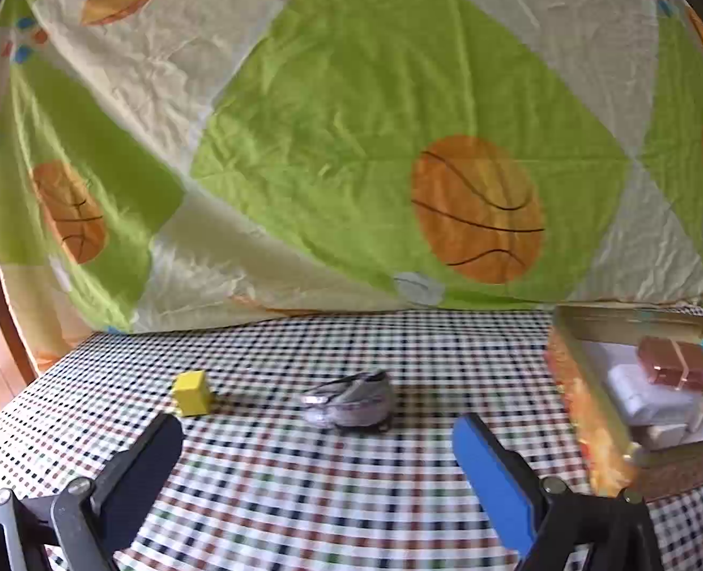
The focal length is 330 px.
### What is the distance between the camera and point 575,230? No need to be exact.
about 0.31 metres

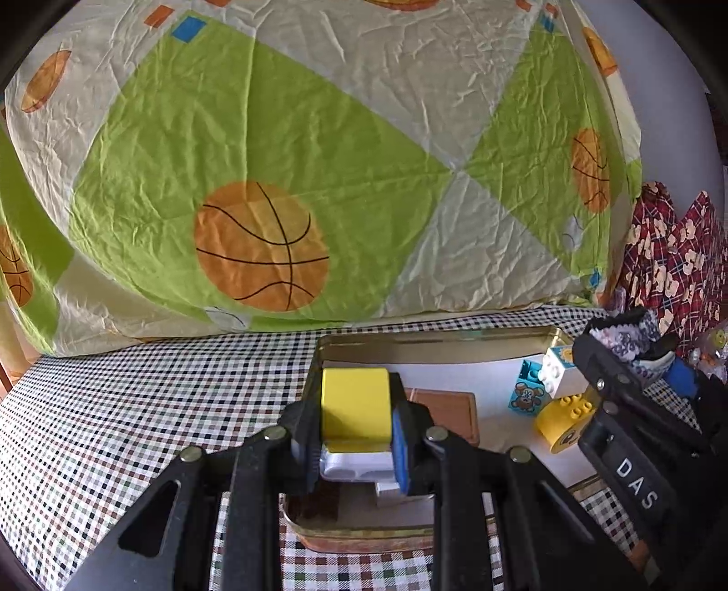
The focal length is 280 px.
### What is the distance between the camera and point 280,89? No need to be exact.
about 0.22 metres

